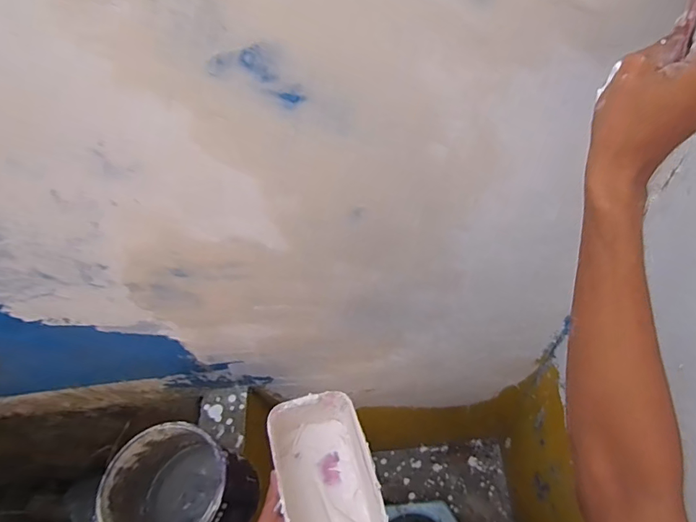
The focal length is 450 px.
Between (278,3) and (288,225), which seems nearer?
(278,3)

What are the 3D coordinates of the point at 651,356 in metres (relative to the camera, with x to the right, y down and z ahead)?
(0.219, 0.069, 0.296)

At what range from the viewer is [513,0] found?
329 mm

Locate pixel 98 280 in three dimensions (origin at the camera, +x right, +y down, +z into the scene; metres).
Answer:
(-0.315, 0.028, 0.624)

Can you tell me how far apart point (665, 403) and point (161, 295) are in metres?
0.606

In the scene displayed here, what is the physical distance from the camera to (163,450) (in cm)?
81.8

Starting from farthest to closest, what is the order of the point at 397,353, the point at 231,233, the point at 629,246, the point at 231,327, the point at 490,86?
1. the point at 397,353
2. the point at 231,327
3. the point at 231,233
4. the point at 490,86
5. the point at 629,246

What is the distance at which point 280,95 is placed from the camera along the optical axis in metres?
0.403

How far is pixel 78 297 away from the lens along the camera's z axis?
2.179ft

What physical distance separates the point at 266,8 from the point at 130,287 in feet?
1.421

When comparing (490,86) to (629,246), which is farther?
(490,86)

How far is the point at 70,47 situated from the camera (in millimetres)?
379

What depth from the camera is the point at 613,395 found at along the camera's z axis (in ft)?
0.971

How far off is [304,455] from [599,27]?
1.884ft

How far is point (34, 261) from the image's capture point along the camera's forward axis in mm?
591

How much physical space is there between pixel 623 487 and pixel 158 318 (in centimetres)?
64.3

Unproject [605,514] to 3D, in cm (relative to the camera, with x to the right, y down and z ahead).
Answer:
(18.2, 18.0, 28.7)

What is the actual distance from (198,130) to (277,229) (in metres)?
0.137

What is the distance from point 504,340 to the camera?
81.1 cm

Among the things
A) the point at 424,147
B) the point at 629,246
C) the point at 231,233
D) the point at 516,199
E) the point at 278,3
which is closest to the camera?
the point at 629,246

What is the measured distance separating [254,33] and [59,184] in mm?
261

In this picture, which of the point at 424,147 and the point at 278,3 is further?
the point at 424,147

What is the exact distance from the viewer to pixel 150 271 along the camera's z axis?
2.013ft
